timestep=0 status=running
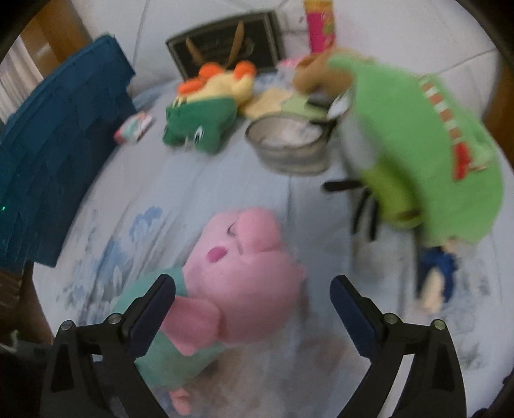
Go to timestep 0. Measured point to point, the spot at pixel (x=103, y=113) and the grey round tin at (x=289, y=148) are 0.451 m apart.
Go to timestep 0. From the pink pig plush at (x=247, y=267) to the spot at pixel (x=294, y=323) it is 0.089 m.
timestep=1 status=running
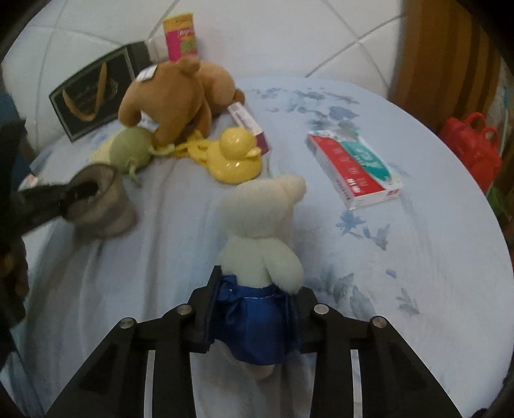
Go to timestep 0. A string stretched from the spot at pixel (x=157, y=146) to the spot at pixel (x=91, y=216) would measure 0.213 m.
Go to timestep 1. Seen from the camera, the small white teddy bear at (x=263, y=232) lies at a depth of 0.106 m.
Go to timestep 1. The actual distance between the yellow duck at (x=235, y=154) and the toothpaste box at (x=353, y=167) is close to 0.116 m.
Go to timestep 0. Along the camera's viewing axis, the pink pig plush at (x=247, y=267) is 0.122 m out.
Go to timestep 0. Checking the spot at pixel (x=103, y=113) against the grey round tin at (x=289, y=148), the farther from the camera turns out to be the spot at pixel (x=103, y=113).
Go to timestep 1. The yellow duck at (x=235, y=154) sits 0.167 m from the camera.
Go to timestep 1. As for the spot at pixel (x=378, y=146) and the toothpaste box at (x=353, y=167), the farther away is the spot at pixel (x=378, y=146).
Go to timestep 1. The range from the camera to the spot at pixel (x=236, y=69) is 0.422 m.
